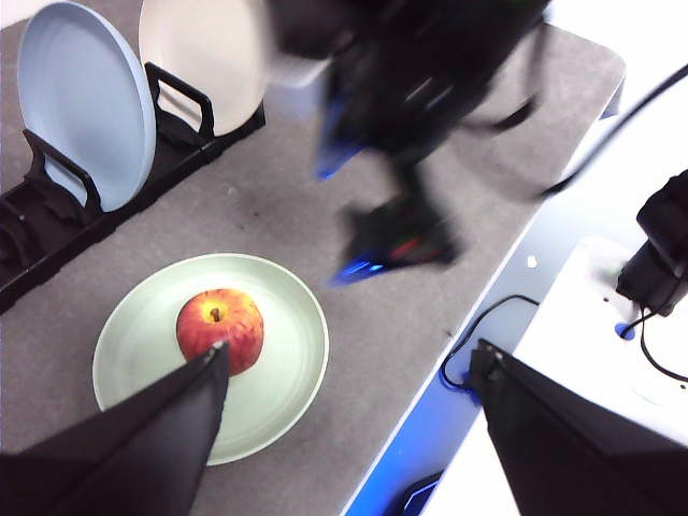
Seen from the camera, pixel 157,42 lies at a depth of 23.5 inches.
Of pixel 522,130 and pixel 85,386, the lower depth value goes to pixel 85,386.
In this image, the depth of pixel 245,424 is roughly 16.5 inches.
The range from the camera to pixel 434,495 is 15.5 inches.
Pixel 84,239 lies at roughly 20.0 inches from the camera.
